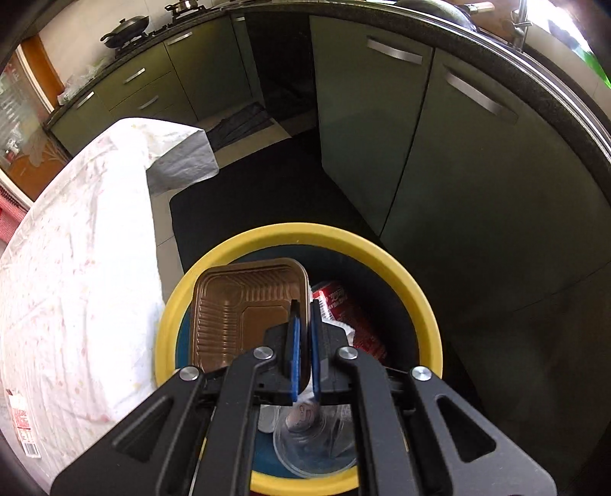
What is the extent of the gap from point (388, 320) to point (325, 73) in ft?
2.117

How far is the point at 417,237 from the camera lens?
0.575m

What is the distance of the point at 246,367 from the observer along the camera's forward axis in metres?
0.070

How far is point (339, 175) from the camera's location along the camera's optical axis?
0.853m

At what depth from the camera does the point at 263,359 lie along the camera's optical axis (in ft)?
0.243

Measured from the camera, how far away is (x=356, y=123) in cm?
55.4

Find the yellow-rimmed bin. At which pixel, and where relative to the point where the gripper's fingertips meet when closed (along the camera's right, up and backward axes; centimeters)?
[416, 301], offset (8.3, -0.2, -2.9)

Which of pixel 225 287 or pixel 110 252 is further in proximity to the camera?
pixel 110 252

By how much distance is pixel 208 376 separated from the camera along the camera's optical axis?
68 millimetres

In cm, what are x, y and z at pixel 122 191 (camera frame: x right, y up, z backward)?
(-20.6, 6.7, -20.4)

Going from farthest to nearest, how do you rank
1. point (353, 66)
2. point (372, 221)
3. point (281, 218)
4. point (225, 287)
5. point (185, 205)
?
point (185, 205)
point (281, 218)
point (372, 221)
point (353, 66)
point (225, 287)

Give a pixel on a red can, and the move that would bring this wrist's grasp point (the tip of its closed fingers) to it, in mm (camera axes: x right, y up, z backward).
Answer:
(343, 305), offset (37, -15, -85)

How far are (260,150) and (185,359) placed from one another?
1.160 m

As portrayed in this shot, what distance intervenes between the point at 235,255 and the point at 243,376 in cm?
14.2

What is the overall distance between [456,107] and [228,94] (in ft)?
4.677

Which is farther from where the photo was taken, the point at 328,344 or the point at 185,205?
the point at 185,205

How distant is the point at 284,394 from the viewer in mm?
66

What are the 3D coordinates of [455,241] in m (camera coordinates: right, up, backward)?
(0.332, 0.018, -0.434)

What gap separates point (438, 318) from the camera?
653 mm

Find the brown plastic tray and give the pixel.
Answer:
(244,305)
